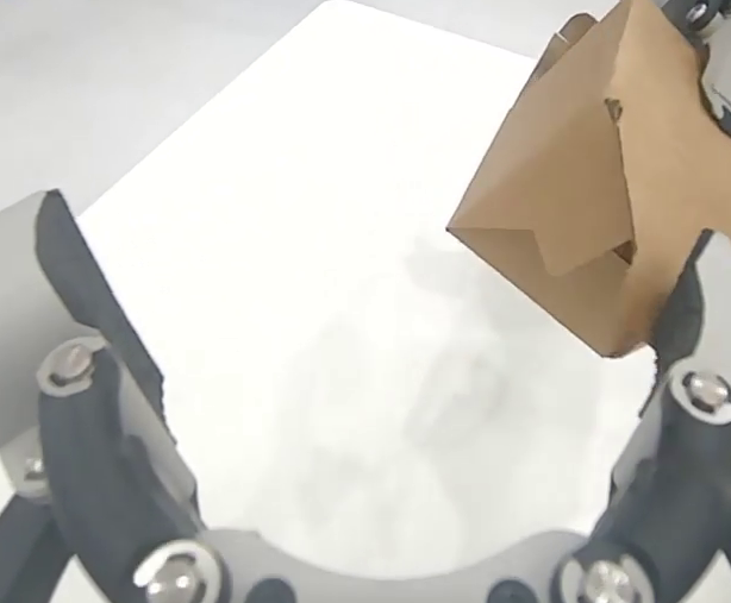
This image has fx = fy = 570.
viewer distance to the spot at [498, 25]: 207.7 centimetres.
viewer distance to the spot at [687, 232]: 13.9 centimetres.
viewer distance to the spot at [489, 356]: 39.2 centimetres.
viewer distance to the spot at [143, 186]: 44.5 centimetres.
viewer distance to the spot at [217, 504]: 30.9 centimetres.
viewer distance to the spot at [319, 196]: 46.5 centimetres.
